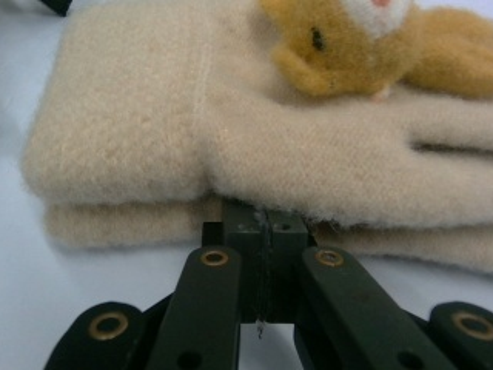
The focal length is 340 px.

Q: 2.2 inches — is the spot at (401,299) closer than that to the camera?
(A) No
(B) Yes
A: (A)
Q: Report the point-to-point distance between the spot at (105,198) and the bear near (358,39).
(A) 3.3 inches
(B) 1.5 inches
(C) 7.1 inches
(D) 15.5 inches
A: (A)
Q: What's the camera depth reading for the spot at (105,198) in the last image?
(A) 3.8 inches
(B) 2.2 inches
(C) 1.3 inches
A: (A)
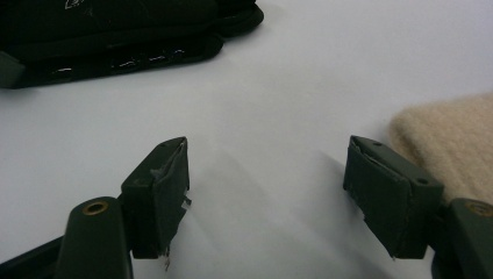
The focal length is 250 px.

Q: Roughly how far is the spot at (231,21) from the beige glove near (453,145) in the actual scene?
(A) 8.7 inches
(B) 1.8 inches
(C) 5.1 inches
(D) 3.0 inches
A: (C)
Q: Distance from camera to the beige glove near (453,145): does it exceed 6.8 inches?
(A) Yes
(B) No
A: (B)
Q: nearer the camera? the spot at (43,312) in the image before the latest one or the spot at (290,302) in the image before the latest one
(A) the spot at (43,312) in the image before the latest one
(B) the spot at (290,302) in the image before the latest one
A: (B)
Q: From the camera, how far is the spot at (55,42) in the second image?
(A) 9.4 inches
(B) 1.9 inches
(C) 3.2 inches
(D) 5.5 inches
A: (D)
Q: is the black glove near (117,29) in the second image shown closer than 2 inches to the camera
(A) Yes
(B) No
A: (B)
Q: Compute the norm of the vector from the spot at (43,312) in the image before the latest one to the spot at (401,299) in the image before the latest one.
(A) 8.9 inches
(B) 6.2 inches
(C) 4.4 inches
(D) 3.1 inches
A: (C)
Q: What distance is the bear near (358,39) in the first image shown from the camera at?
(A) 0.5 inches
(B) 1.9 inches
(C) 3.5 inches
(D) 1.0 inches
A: (C)
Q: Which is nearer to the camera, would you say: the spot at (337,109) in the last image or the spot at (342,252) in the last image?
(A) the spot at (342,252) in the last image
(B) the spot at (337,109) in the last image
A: (A)
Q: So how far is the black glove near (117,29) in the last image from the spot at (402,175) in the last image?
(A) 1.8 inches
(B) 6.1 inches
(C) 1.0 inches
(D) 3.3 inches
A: (B)
